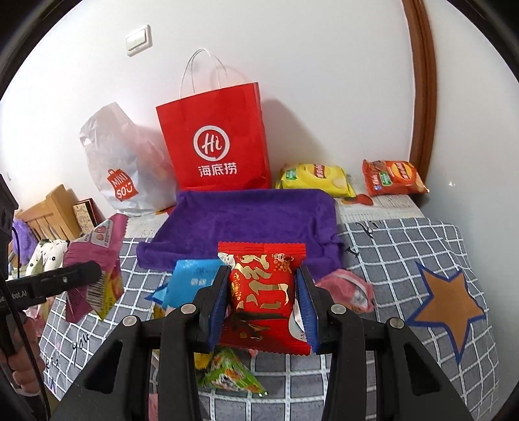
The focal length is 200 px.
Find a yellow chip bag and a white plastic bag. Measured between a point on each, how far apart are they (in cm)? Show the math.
Yellow chip bag: pixel (314, 180), depth ≈ 45.6 cm
White plastic bag: pixel (126, 168), depth ≈ 39.3 cm
Difference in the image plane ≈ 45.7 cm
Depth difference = 45.6 - 39.3 = 6.3 cm
Distance = √(difference in the image plane² + depth difference²) = √(45.7² + 6.3²) = 46.1 cm
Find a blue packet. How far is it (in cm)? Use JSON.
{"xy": [191, 281], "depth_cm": 23.8}
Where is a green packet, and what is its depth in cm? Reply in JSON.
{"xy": [231, 375], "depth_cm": 14.6}
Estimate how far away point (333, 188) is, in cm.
44.2
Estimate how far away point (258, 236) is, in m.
0.374
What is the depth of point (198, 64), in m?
0.380
